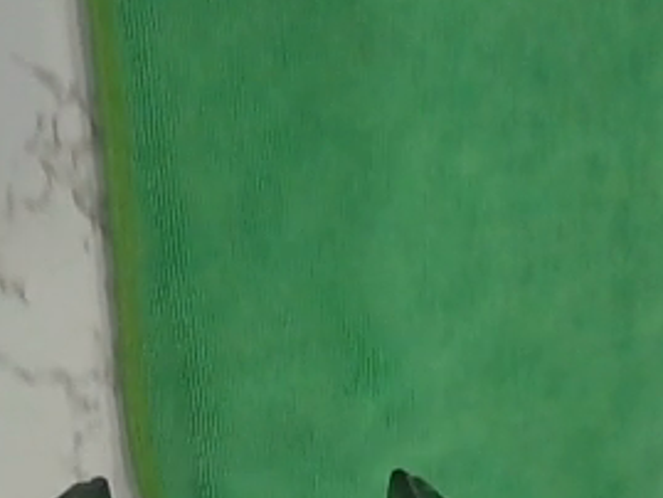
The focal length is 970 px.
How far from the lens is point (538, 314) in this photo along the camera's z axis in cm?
27.9

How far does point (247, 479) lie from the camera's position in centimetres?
25.6

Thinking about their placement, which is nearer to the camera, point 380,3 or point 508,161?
point 380,3

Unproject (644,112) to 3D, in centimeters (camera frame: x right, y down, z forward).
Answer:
(8.5, -3.7, 27.9)

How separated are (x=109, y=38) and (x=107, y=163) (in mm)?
29

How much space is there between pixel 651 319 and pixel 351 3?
0.431 feet

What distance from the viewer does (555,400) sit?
0.287 meters

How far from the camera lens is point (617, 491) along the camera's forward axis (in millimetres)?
301

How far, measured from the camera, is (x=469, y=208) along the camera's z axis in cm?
26.5

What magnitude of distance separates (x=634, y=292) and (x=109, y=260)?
0.153m

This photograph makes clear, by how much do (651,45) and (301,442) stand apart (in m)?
0.143

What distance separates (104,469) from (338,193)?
0.095m

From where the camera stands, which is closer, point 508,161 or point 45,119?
point 45,119

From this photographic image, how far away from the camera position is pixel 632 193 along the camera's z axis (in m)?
0.283

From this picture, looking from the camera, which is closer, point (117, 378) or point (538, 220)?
point (117, 378)

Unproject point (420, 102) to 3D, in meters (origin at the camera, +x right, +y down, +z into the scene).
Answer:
(0.022, -0.036, 0.254)

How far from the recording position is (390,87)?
0.250m

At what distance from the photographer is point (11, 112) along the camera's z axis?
222 mm

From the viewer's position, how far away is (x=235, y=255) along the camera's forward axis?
247mm

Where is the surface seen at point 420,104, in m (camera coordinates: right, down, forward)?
(0.022, -0.036, 0.254)
